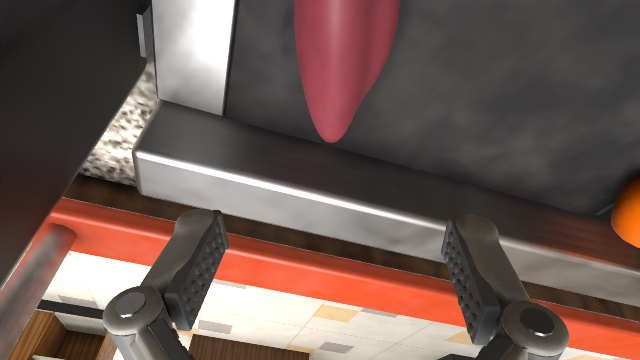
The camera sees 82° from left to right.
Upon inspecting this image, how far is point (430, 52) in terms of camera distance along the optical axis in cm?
20.1

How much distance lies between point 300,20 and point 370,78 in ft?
0.160

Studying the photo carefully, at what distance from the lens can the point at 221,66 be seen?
22.0 cm

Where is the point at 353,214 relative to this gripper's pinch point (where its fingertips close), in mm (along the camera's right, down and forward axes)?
(18, 7, 128)

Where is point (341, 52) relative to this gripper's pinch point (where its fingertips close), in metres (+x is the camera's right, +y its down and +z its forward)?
(0.005, -0.069, 0.033)

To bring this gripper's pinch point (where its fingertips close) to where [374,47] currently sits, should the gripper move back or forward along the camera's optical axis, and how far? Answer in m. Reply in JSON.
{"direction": "forward", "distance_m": 0.048}

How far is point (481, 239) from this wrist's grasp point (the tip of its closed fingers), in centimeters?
4.4

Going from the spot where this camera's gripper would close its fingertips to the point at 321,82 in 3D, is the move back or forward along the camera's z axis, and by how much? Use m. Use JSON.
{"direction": "forward", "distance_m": 0.050}

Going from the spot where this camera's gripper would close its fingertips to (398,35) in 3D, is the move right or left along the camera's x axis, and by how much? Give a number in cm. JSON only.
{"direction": "right", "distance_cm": 3.8}

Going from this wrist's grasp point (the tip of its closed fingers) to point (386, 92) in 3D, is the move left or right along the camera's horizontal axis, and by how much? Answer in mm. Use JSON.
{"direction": "right", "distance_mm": 36}

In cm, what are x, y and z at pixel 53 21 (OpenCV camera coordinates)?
(-10.0, -5.9, 13.7)

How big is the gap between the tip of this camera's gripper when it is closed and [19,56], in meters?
0.120

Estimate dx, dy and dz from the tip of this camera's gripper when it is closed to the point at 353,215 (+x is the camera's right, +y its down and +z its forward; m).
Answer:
(0.018, 0.008, 0.129)

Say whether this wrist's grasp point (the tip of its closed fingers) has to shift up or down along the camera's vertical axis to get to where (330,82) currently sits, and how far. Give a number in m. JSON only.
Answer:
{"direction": "up", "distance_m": 0.060}

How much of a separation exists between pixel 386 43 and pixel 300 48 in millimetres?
40

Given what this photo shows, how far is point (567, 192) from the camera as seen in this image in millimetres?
281

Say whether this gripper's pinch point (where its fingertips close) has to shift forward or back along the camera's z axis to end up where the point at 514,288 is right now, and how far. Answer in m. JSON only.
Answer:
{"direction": "back", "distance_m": 0.031}

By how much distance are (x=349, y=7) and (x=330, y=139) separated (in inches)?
3.54

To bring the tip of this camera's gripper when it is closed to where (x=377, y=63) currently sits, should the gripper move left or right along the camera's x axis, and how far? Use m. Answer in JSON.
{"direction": "right", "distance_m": 0.024}

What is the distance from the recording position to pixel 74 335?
11.743 ft
